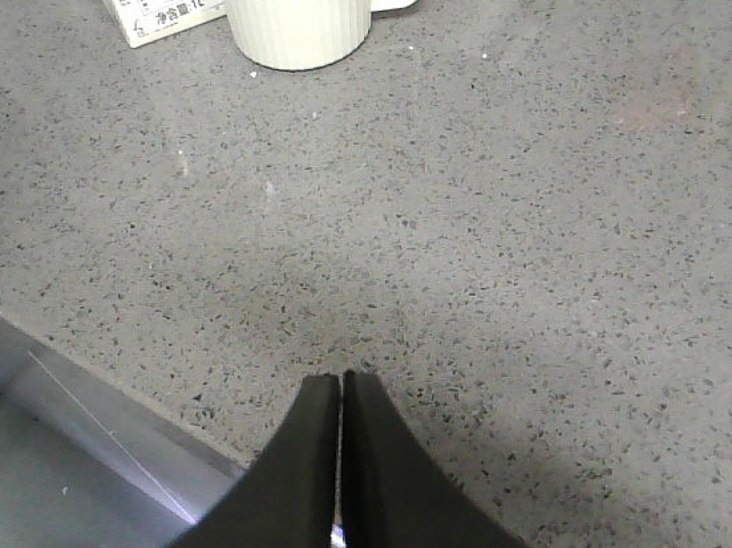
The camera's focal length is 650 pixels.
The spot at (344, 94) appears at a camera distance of 324 millimetres.
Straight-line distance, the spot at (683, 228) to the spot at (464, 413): 122 millimetres.
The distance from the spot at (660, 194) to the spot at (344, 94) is 151 millimetres.
